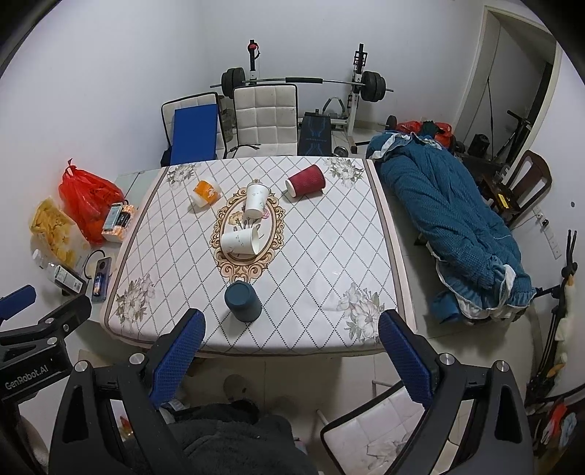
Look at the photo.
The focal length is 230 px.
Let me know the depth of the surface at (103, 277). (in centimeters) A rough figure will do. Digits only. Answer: 55
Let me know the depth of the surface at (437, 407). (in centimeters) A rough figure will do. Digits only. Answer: 5
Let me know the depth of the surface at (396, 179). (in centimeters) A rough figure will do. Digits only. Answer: 147
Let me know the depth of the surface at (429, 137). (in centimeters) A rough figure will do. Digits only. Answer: 176
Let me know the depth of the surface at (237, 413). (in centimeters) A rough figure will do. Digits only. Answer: 70
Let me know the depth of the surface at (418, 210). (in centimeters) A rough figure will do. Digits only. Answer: 124
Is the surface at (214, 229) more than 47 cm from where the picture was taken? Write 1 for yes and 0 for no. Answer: 1
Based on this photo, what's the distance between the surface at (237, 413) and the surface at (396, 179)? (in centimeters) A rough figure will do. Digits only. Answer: 170
